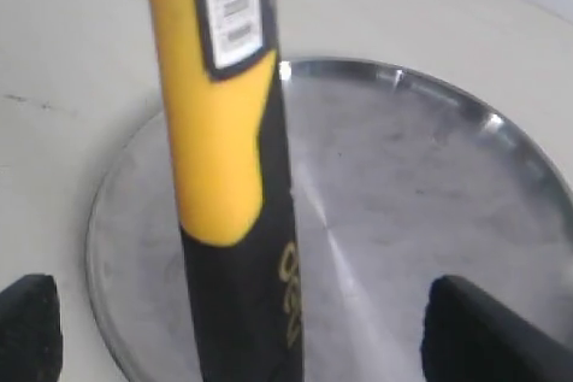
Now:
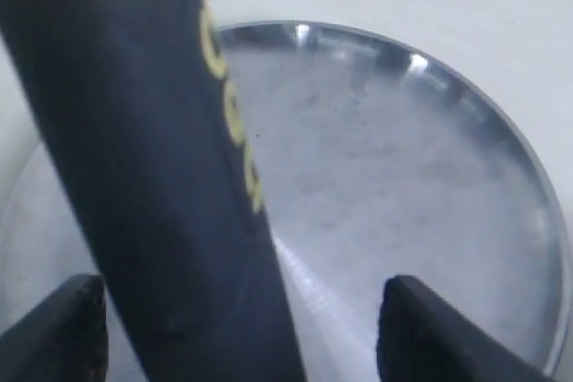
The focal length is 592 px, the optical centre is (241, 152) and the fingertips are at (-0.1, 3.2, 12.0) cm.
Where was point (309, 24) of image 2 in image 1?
[407, 71]
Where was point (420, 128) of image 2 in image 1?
[488, 183]
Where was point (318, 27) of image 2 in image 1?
[414, 74]
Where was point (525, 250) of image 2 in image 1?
[555, 309]
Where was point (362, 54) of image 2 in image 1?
[448, 106]
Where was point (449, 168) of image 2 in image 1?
[506, 223]
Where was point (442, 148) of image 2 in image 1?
[503, 205]
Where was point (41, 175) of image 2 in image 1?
[153, 141]
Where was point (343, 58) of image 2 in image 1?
[431, 106]
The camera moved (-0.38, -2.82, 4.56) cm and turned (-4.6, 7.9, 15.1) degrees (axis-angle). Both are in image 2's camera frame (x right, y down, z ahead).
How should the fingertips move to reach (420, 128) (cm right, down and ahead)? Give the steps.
In image 1: (488, 183)
Lens distortion: small
Corrected for the turn = (488, 183) rotated by (4.6, -7.9, -15.1) degrees = (392, 83)
Shift in y = 83 - 128 = -45 px
Pixels from centre = 83 - 152 = -69 px
Depth = (focal length * move down - pixels from centre * move ahead) / shift = (592 * (-2.82) - (-69) * 4.56) / (-45) = (-1669.44 - (-314.64)) / (-45) = -1354.8 / (-45) = 30.1 cm
Right of the camera = (x - centre x) * depth / focal length = (420 - 241) * 30.1 / 592 = 9.1 cm
Down from the camera = (y - centre y) * depth / focal length = (128 - 152) * 30.1 / 592 = -1.2 cm
Offset = (right, down, depth) - fingertips = (9.1, -1.2, 30.1) - (-0.1, 3.2, 12.0) = (9.2, -4.4, 18.1) cm
Is that point where the fingertips would close? no
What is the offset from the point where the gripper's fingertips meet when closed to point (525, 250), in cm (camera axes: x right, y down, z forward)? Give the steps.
In image 1: (555, 309)
Lens distortion: small
Corrected for the turn = (555, 309) rotated by (4.6, -7.9, -15.1) degrees = (476, 181)
Shift in y = 181 - 250 = -69 px
Pixels from centre = 181 - 152 = 29 px
Depth = (focal length * move down - pixels from centre * move ahead) / shift = (592 * (-2.82) - 29 * 4.56) / (-69) = (-1669.44 - 132.24) / (-69) = -1801.68 / (-69) = 26.1 cm
Right of the camera = (x - centre x) * depth / focal length = (525 - 241) * 26.1 / 592 = 12.5 cm
Down from the camera = (y - centre y) * depth / focal length = (250 - 152) * 26.1 / 592 = 4.3 cm
Offset = (right, down, depth) - fingertips = (12.5, 4.3, 26.1) - (-0.1, 3.2, 12.0) = (12.6, 1.1, 14.1) cm
Is that point where the fingertips would close? no
